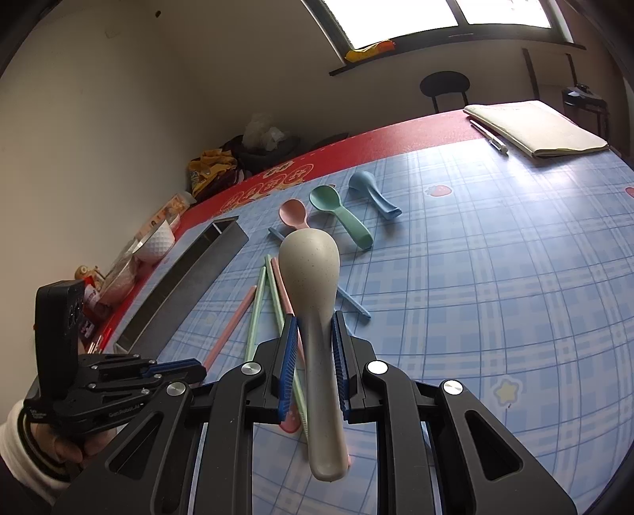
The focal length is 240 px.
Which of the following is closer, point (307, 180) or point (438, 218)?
point (438, 218)

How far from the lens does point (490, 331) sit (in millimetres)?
114

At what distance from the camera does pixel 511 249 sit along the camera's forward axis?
13.9cm

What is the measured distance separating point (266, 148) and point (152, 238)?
78.5cm

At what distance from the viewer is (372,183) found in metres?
0.284

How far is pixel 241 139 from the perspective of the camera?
1.197 meters

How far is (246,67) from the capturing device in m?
0.992

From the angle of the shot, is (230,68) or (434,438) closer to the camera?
(434,438)

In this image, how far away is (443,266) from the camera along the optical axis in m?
0.166

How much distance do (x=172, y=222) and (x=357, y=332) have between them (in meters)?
0.778

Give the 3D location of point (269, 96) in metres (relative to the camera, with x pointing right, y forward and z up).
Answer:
(-0.237, 1.105, 0.921)

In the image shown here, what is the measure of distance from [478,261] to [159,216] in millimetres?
1034

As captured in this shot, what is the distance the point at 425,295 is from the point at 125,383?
0.774ft

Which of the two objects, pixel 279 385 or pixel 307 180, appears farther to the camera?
pixel 307 180

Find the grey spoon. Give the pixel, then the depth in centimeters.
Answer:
[312, 285], 12.4 centimeters

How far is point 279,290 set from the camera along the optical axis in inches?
9.33

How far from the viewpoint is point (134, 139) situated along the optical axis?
32.58 inches

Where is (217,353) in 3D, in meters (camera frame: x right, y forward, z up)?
(-0.094, 0.218, -0.089)
